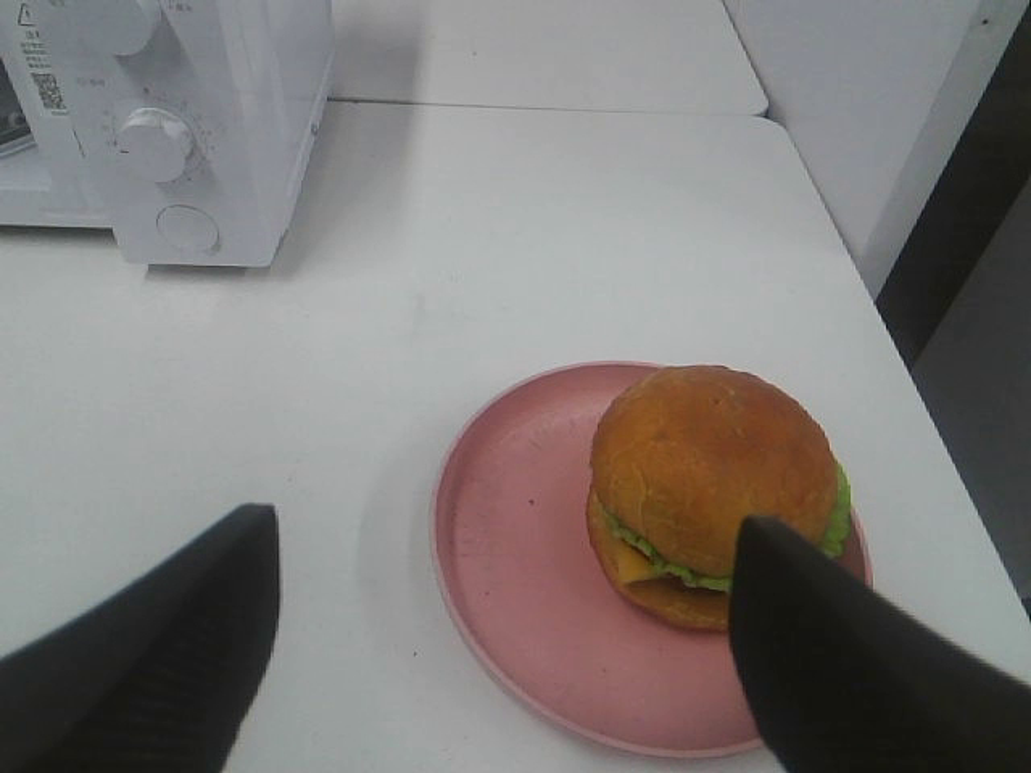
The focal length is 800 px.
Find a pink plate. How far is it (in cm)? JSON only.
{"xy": [516, 549], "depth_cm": 38.7}
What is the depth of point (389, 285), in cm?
53.2
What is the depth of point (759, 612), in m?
0.11
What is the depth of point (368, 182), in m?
0.61
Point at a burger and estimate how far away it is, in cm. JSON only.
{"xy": [712, 467], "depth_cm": 30.0}
